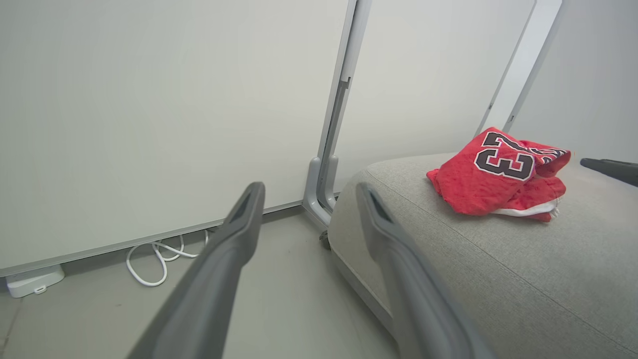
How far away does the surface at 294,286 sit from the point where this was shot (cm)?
62.7 cm
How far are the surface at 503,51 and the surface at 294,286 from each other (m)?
1.359 m
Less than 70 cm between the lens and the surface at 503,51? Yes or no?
no
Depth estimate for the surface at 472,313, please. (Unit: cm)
33.9 cm
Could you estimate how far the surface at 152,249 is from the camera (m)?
0.645 m
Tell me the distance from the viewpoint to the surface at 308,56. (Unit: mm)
617 mm
